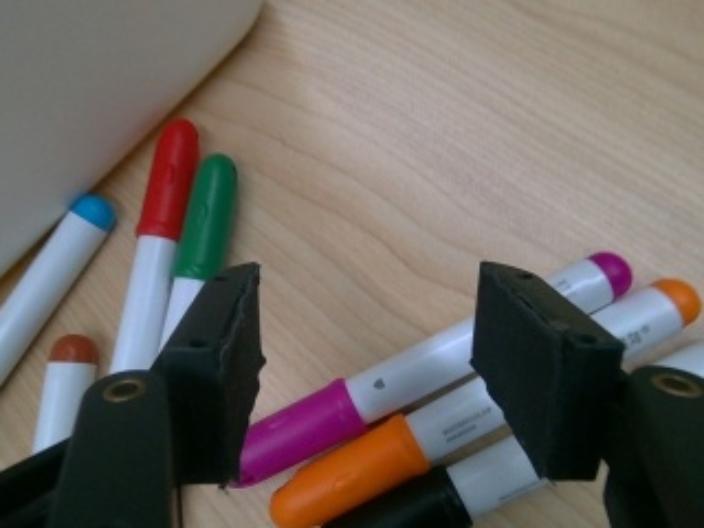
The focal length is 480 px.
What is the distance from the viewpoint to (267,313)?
0.535 feet

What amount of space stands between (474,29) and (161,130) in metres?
0.12

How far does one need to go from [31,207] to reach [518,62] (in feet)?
0.59

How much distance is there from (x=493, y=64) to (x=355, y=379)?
12.4 cm

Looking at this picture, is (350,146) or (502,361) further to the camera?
(350,146)

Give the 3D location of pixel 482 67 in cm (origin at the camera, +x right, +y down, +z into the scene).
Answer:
(4.8, -7.3, 17.9)

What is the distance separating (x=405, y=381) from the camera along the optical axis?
14.1 centimetres

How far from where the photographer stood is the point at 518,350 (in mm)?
84

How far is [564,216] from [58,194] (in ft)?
0.57

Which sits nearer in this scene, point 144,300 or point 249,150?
point 144,300

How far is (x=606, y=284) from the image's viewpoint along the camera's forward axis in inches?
5.63

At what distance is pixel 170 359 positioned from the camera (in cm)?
6.9

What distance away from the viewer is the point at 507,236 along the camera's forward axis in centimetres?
16.1

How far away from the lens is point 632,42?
6.86 inches

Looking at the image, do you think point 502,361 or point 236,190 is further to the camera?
point 236,190

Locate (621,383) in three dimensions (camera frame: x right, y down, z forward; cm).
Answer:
(3.9, 1.7, 7.1)

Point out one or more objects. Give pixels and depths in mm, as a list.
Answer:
- red marker (161, 185): 164 mm
- magenta marker (434, 359): 143 mm

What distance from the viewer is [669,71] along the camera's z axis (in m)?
0.17
